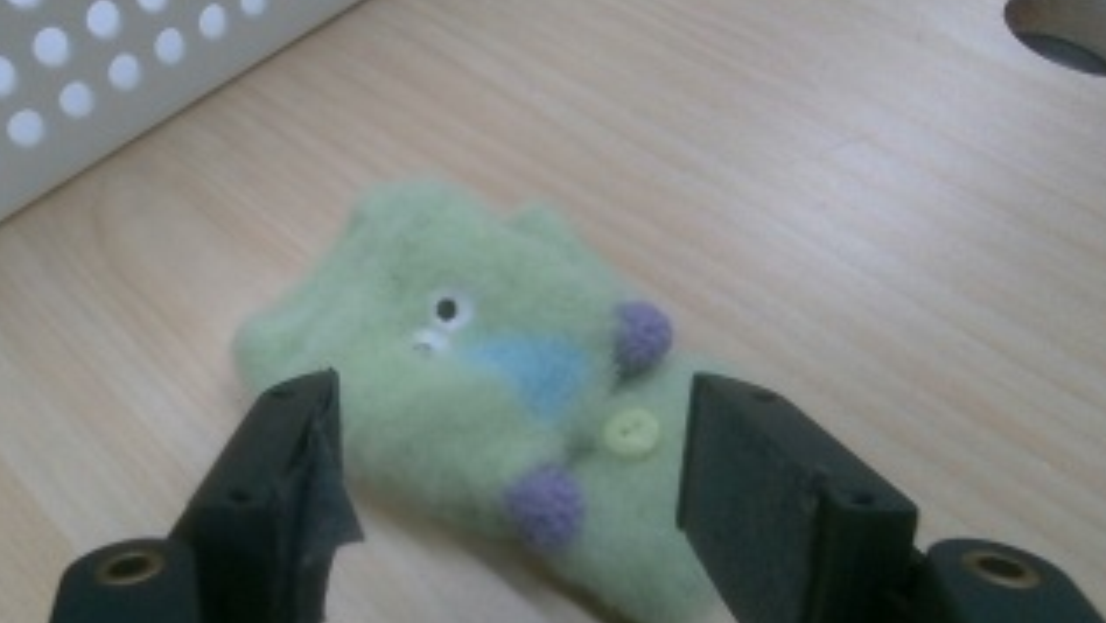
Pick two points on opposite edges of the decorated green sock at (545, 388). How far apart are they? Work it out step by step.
Physical span ~ 6.3 cm
Opposite edges: (434, 516), (628, 295)
Span in pixels = sqrt((628 - 434)**2 + (516 - 295)**2) = 294 px
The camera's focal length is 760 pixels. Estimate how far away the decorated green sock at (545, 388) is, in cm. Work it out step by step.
Depth = focal length * physical span / span in pixels = 760 * 6.3 / 294 = 16.3 cm
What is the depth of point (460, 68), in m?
0.240
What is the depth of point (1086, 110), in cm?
23.2
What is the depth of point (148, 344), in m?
0.185
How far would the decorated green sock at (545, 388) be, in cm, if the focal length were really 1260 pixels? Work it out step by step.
Depth = focal length * physical span / span in pixels = 1260 * 6.3 / 294 = 27.0 cm
